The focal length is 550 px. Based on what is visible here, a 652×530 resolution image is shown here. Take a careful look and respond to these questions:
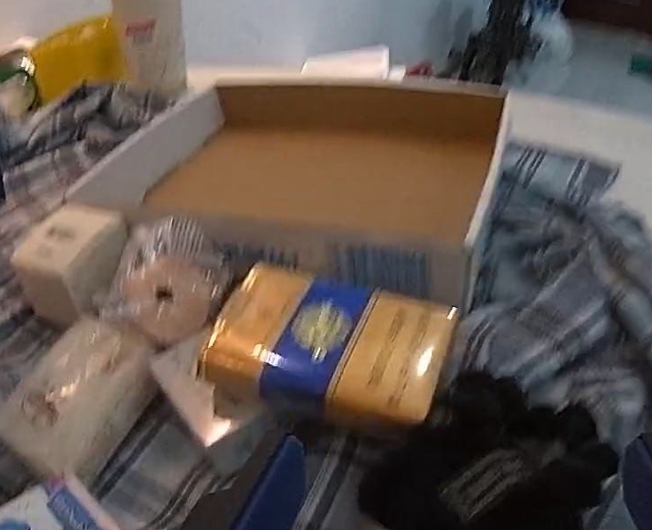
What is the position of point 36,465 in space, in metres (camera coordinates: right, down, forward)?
(-0.124, 0.077, 0.192)

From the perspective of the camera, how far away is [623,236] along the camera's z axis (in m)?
0.254

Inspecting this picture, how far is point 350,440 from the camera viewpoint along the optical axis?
0.624ft

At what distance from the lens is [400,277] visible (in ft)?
0.796

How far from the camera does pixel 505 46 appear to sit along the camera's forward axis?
1.889 m

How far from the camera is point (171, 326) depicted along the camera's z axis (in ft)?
0.770

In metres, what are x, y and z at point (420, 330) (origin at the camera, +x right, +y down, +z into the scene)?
(0.034, 0.024, 0.196)

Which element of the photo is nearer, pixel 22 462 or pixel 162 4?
pixel 22 462

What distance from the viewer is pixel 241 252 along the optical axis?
27.1 cm

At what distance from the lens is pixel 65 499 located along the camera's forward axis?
0.531 ft

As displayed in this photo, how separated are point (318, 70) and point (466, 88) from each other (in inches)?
47.93

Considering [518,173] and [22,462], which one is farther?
[518,173]

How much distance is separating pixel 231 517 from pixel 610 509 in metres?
0.148

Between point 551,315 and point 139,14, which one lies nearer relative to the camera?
point 551,315

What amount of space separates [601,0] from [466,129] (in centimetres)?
393.5

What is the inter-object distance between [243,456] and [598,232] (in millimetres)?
205

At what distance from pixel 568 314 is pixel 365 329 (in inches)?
3.57

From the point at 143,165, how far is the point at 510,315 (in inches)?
10.56

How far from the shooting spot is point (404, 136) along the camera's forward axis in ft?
1.294

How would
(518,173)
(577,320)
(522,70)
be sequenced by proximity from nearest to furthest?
(577,320) → (518,173) → (522,70)

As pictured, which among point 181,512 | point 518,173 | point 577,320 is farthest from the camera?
point 518,173

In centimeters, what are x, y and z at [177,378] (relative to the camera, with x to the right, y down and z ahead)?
(-6.2, 4.5, 21.6)

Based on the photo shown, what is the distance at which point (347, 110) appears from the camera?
0.404 meters
